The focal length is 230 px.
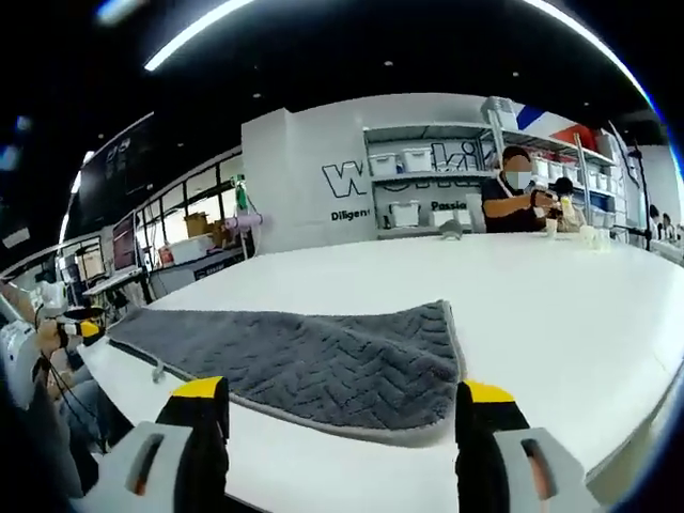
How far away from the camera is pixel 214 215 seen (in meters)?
3.615

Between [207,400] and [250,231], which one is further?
[250,231]

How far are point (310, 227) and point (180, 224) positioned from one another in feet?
10.769

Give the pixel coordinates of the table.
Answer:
[556, 310]

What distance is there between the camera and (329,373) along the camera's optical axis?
0.654 ft

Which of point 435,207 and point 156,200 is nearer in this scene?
point 435,207

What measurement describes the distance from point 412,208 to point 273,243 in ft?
6.055

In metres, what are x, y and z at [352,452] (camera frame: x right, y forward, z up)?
(0.006, 0.128, -0.129)

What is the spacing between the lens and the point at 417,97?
7.139 feet

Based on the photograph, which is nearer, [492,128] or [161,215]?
[492,128]

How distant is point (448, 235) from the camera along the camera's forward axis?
96.0 cm

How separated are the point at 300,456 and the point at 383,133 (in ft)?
8.453

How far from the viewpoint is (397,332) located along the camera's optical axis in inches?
9.73

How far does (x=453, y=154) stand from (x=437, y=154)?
0.721 feet

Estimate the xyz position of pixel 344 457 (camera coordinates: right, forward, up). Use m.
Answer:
(0.001, 0.123, -0.131)

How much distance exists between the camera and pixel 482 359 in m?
0.197

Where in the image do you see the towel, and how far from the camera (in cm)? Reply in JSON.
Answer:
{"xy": [310, 358], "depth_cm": 22.3}

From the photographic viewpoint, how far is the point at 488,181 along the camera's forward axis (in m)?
1.138

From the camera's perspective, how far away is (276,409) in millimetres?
172
